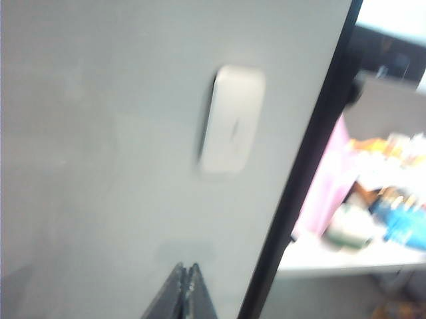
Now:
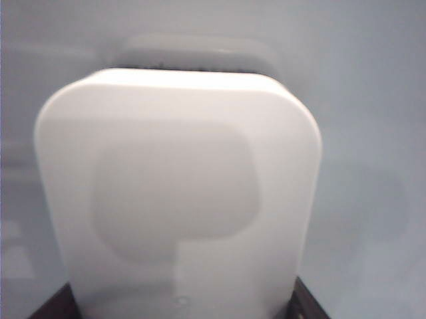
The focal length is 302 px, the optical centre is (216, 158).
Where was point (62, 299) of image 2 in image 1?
on the gripper
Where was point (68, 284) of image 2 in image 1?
on the gripper
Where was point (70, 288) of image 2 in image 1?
on the gripper
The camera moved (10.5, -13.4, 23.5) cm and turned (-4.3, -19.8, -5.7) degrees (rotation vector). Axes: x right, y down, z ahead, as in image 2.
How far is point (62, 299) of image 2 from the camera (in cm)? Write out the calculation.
Match in image 1: it moves with the camera, so can't triangulate
Estimated depth ≈ 8.5 cm
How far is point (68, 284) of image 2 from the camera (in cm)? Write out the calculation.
Match in image 1: it moves with the camera, so can't triangulate
Estimated depth ≈ 8.9 cm
